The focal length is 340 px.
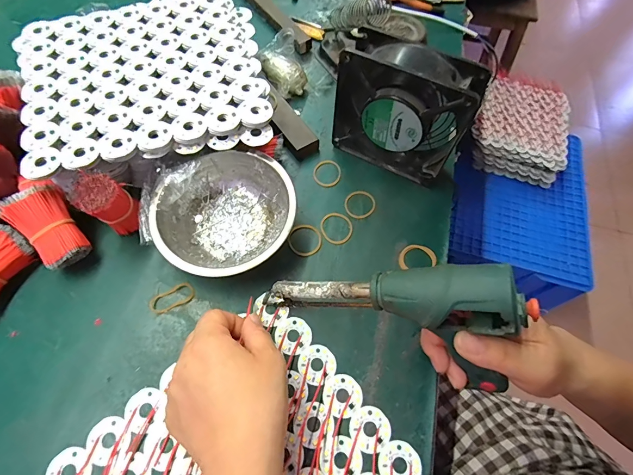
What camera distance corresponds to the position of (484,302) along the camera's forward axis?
0.202 meters

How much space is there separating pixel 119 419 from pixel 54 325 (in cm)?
10.2

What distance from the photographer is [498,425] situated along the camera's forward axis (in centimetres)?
38.2

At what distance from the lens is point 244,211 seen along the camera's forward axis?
342 mm

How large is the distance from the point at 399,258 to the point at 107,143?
282 mm

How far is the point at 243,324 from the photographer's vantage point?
0.898 ft

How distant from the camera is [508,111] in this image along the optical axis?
918mm

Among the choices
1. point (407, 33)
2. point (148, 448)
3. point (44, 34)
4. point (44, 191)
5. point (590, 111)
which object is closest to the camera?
point (148, 448)

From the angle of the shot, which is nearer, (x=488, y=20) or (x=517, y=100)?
(x=517, y=100)

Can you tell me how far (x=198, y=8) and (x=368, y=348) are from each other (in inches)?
15.98

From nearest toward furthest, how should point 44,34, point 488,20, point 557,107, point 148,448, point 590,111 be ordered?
point 148,448 → point 44,34 → point 557,107 → point 488,20 → point 590,111

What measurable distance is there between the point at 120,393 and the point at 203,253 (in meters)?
0.130

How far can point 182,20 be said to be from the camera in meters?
0.371

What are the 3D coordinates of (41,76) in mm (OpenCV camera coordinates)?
(-266, -155, 323)

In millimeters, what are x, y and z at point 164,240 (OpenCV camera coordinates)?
(-133, 2, 295)

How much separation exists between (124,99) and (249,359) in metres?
0.264

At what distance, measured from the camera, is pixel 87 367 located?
0.277 m

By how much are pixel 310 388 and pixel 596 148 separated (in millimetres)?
1677

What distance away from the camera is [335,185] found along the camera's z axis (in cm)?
37.0

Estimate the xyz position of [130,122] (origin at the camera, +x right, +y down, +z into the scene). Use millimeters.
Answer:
(-168, -104, 304)

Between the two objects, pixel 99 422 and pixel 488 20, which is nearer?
pixel 99 422

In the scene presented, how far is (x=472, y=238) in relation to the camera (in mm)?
889

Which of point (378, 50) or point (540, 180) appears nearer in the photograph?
point (378, 50)
